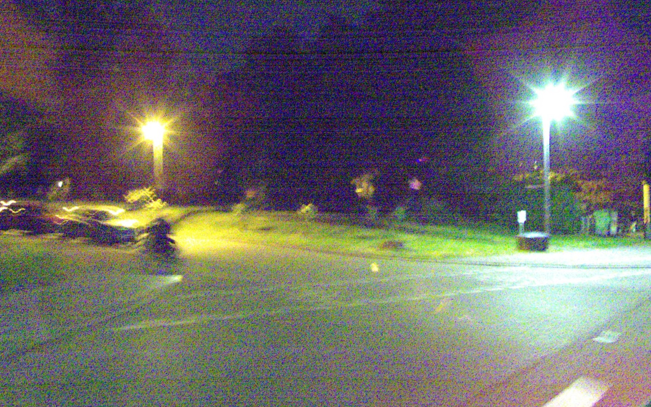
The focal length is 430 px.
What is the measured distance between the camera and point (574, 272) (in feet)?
37.2

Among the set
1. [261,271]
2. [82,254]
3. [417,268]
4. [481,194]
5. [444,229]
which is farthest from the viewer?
[481,194]

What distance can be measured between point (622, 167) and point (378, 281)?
57594mm

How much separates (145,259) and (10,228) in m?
12.0

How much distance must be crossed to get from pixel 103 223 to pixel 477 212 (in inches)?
1012

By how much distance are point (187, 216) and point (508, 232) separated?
20207mm

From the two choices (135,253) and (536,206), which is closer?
(135,253)

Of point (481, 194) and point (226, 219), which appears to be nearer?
point (226, 219)

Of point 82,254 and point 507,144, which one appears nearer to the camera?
point 82,254

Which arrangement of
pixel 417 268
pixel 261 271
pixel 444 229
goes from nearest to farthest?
pixel 261 271, pixel 417 268, pixel 444 229

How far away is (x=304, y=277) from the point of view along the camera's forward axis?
383 inches

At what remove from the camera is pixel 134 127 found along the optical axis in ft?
129

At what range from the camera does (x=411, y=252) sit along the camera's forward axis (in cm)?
1515

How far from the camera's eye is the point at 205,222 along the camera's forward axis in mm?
26246

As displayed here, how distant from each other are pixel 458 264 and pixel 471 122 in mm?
15818

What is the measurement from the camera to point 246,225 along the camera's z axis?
24.6m

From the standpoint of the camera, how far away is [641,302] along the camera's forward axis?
770 centimetres

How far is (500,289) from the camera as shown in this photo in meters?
8.73

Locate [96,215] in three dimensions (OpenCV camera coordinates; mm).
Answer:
(-9004, 449, 16193)

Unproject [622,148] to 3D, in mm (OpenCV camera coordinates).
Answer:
(35550, -6369, 55040)

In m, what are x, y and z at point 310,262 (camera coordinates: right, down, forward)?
(-0.45, 1.66, 12.51)

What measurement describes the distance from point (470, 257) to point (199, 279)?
904 centimetres

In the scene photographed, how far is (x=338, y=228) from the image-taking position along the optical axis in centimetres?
2273
